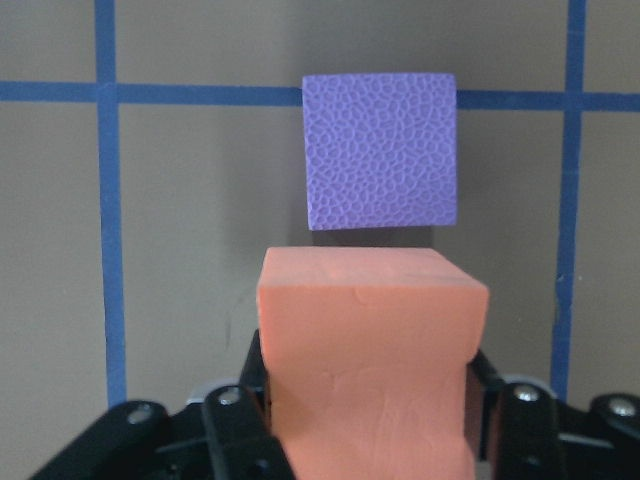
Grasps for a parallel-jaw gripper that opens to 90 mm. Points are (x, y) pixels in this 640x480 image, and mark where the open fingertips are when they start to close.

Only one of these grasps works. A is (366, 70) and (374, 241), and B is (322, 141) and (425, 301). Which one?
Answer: A

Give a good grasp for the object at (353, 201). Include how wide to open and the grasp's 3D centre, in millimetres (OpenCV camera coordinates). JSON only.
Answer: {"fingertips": [[279, 161], [460, 153]], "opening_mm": 81, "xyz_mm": [19, -36, 208]}

